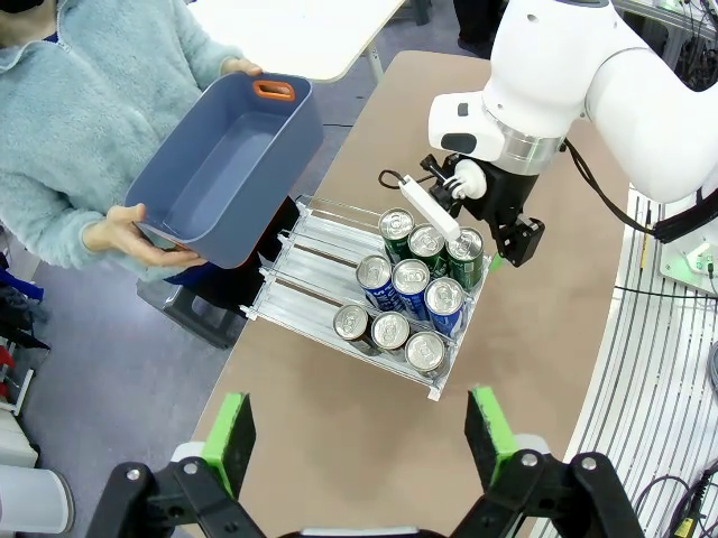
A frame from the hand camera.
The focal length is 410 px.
**Question:** What's the camera's distance to the dispenser at (304, 275), in meters?
**Answer:** about 0.735 m

**Question:** What's the camera's distance to the spot at pixel (174, 359), in meters?
**Answer:** about 1.782 m

**Question:** What's the camera's distance to the spot at pixel (402, 507), in meters?
**Answer:** about 0.545 m

**Question:** What's the camera's distance to the spot at pixel (440, 509), in meters?
**Answer:** about 0.529 m

**Question:** What's the camera's distance to the spot at pixel (238, 102), in meters?
**Answer:** about 0.619 m

**Question:** What's the camera's distance to the spot at pixel (691, 430), in meters?
**Answer:** about 0.551 m

**Question:** Which is the closer of the two, the spot at pixel (467, 474) or the spot at pixel (691, 293)?
**Answer:** the spot at pixel (467, 474)

